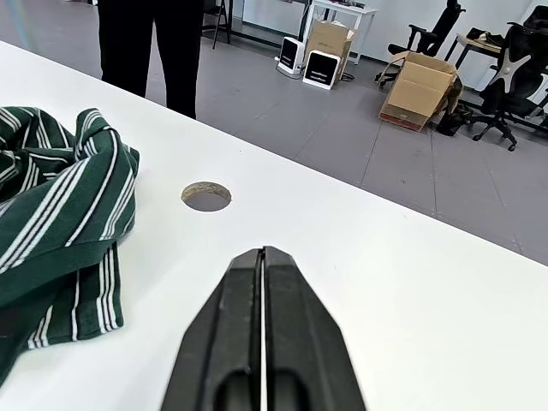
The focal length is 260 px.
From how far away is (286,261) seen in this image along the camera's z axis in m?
0.079

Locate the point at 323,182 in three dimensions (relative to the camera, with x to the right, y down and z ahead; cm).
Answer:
(6.5, -5.1, 32.6)

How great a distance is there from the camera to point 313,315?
0.206ft

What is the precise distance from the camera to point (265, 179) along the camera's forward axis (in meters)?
0.313

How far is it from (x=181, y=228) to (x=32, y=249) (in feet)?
0.360

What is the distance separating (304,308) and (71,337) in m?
0.172

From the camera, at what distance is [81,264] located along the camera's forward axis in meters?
0.172

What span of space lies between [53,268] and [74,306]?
2.9 cm

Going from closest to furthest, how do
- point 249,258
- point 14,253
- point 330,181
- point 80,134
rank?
point 249,258 < point 14,253 < point 80,134 < point 330,181

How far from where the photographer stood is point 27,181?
21.9 cm

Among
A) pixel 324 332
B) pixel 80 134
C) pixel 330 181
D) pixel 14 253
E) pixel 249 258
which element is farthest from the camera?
pixel 330 181

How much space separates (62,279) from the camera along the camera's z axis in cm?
18.0

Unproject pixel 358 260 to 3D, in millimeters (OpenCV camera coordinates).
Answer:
(84, 36, 252)

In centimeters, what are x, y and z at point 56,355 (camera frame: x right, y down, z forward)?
(-13.1, 8.0, 15.6)

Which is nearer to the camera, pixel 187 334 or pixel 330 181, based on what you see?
pixel 187 334

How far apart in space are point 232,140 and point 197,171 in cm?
8.3

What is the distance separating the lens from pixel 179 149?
328mm

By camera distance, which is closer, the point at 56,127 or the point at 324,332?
the point at 324,332

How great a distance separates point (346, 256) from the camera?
0.830 ft

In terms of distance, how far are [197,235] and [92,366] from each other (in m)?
0.121

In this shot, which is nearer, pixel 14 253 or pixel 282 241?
pixel 14 253

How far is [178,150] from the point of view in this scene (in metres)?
0.326

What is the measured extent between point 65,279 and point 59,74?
0.412 m
